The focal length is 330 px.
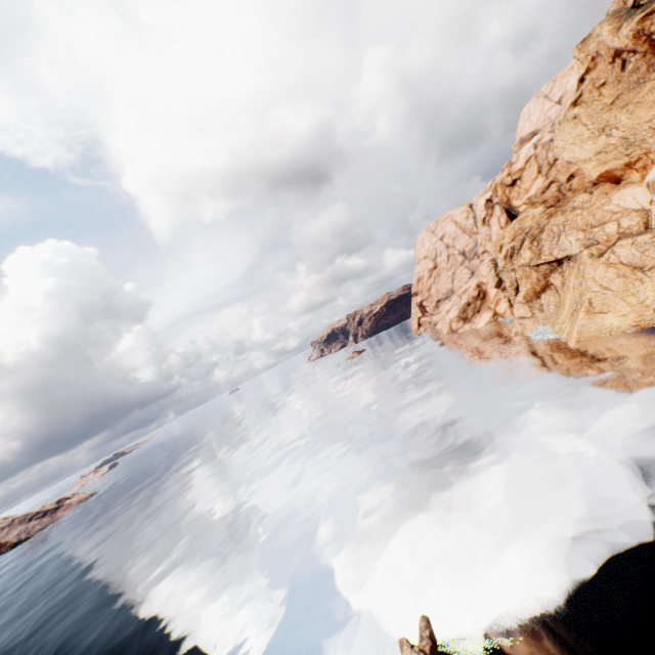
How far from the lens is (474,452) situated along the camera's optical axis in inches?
975

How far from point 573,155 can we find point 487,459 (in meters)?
40.7

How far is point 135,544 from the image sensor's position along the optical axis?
141 ft

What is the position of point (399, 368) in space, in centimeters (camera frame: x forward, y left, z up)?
(6400, -1410, -810)

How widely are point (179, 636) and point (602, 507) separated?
2648 cm

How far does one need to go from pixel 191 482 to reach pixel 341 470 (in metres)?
40.3

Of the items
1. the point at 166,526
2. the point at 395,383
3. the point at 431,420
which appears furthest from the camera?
the point at 395,383

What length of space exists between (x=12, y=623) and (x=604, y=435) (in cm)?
6336

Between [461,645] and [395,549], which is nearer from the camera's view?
[461,645]

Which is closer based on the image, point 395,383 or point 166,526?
point 166,526

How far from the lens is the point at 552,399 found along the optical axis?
86.7 feet

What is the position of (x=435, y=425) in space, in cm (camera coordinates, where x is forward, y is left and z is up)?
(3259, -1075, -973)

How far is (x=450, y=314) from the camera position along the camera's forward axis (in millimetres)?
72250

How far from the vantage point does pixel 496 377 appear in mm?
36406

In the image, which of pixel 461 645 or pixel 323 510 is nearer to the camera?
pixel 461 645

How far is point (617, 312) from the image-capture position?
32.3 m

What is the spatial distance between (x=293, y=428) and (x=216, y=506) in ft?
69.6

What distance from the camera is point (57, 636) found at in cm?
3005

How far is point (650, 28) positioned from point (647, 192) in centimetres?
1572

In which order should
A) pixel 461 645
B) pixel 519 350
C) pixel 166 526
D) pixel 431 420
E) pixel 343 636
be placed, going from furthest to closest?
1. pixel 166 526
2. pixel 519 350
3. pixel 431 420
4. pixel 343 636
5. pixel 461 645

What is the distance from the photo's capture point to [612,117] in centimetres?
3503

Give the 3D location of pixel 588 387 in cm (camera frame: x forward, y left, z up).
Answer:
(2545, -2032, -465)

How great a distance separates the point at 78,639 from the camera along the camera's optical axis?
2775 cm
